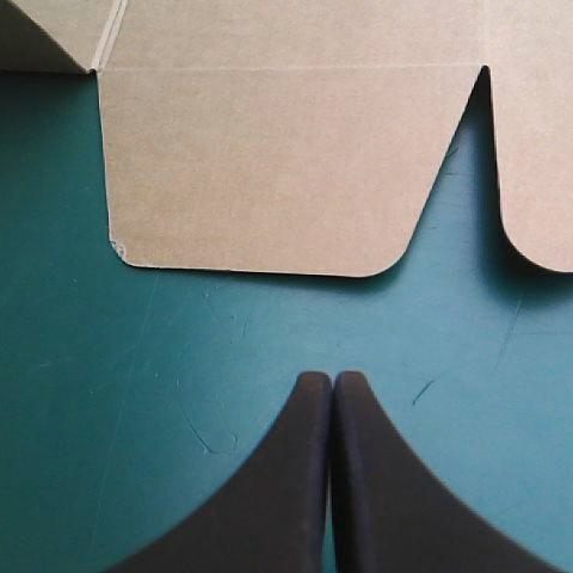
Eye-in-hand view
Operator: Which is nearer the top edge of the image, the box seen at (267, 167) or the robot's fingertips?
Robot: the box seen at (267, 167)
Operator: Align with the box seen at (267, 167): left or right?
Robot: left
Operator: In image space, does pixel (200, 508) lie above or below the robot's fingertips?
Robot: below
